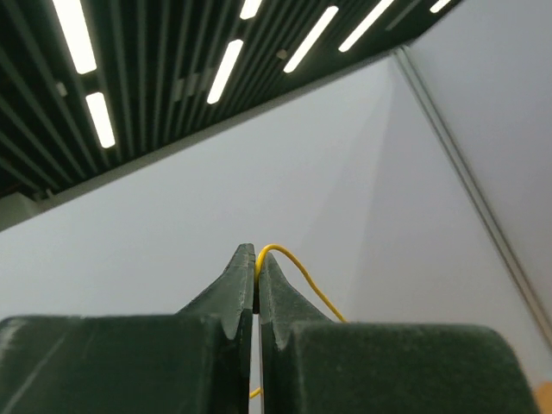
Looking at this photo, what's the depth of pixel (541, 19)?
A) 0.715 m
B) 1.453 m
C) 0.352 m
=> A) 0.715 m
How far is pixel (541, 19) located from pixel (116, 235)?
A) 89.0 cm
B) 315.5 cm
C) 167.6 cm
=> A) 89.0 cm
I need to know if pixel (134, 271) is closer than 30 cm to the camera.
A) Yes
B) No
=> B) No
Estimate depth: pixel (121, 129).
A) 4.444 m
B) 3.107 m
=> B) 3.107 m
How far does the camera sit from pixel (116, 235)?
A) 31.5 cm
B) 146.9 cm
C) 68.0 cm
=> C) 68.0 cm
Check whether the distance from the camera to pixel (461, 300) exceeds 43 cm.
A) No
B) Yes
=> B) Yes
